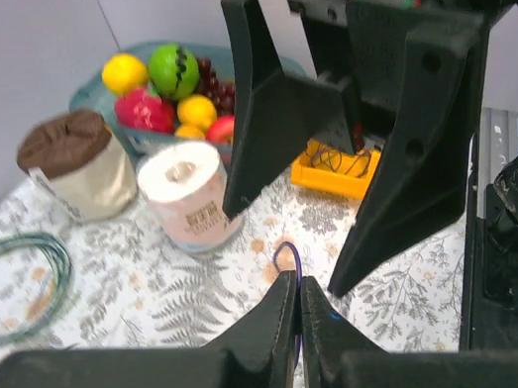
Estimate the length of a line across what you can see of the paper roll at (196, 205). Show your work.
True span: about 14.6 cm
Edges: (167, 147), (216, 245)
Span in pixels = sqrt((216 - 167)^2 + (245 - 147)^2) = 110 px
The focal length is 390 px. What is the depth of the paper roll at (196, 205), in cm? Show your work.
Depth = focal length * true span / span in pixels = 390 * 14.6 / 110 = 51.8 cm
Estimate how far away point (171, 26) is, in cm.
74.1
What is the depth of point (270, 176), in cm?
24.6
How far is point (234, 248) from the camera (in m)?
0.55
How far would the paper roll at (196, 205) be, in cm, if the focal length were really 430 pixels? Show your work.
Depth = focal length * true span / span in pixels = 430 * 14.6 / 110 = 57.1 cm
